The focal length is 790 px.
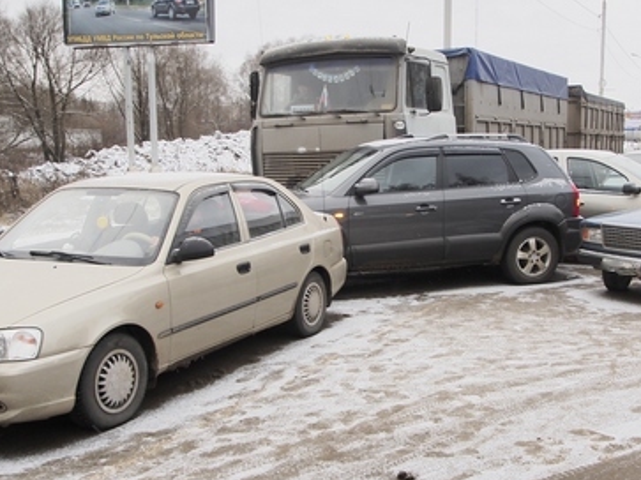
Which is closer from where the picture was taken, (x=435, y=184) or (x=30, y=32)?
(x=435, y=184)

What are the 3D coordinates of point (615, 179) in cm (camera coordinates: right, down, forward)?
(460, -95, 1209)

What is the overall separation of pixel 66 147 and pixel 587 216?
4116cm

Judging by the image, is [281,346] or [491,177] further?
[491,177]

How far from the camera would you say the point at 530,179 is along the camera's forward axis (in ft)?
32.2

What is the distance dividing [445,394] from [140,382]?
2.09 meters

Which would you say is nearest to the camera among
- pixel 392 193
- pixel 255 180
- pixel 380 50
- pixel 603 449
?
pixel 603 449

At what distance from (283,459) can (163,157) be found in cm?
3673

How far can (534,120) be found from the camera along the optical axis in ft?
53.7

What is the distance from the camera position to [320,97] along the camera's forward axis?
39.0 ft

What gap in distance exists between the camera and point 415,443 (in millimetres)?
4639

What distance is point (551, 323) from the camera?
7.65 meters

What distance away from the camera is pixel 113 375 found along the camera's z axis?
513cm

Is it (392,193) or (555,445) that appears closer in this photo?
(555,445)

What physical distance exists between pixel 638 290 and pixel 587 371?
3798 millimetres

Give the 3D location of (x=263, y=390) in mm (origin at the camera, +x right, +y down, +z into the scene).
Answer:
(-410, 1108, 5830)

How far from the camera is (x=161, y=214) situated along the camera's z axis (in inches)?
235

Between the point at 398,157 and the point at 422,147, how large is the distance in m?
0.39

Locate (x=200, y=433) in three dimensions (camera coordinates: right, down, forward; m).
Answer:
(-0.75, 1.22, 5.02)

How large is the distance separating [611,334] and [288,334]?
9.85ft

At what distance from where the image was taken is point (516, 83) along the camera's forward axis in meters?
15.7

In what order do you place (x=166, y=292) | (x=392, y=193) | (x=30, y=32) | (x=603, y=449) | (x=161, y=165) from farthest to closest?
(x=30, y=32)
(x=161, y=165)
(x=392, y=193)
(x=166, y=292)
(x=603, y=449)

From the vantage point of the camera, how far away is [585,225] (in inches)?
362
